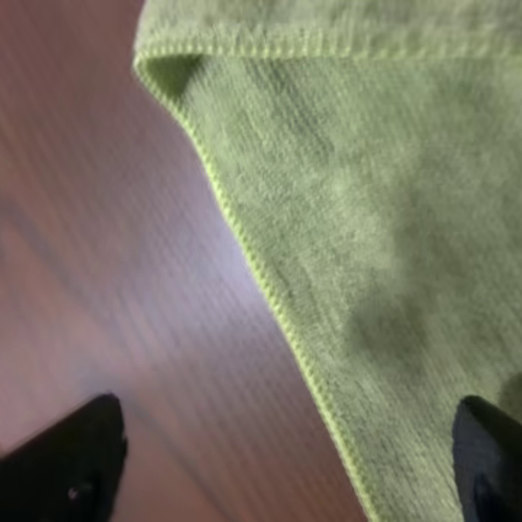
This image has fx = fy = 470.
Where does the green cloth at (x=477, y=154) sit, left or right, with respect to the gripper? Right
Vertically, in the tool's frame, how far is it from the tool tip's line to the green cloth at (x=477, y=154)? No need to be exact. Up by 52 millimeters
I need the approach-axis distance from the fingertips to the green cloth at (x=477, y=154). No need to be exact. 21 millimeters
